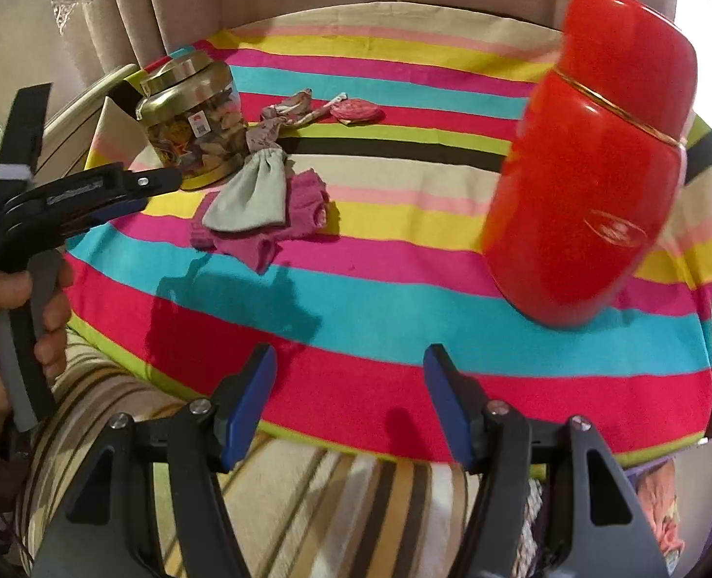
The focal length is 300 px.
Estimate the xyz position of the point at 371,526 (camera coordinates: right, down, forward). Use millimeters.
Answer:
(8, 114, 111)

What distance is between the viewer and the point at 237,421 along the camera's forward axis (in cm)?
7.6

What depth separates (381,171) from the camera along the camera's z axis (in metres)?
0.32

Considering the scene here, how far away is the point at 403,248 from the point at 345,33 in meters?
0.45

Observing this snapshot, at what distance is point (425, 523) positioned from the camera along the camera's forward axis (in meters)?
0.11

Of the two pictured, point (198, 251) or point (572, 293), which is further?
point (198, 251)

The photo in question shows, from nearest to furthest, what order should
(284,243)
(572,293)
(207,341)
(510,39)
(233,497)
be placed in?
(233,497) → (572,293) → (207,341) → (284,243) → (510,39)

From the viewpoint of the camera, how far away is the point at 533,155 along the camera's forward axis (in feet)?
0.46

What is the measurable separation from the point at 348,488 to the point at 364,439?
5.4 cm

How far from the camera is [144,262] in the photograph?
0.29m

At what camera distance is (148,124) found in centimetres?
25.4

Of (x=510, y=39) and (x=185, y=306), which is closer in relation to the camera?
(x=185, y=306)

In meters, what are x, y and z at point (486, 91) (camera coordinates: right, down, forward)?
(0.224, -0.327, 0.391)

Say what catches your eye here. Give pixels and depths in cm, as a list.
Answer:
- pale sock (254, 195): 29.5 cm
- red lidded canister (590, 161): 10.4 cm

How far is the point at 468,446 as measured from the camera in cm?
7.0

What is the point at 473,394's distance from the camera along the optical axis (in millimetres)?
85

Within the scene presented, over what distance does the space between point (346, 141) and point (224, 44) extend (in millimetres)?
401

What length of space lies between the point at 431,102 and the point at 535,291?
37.0 cm
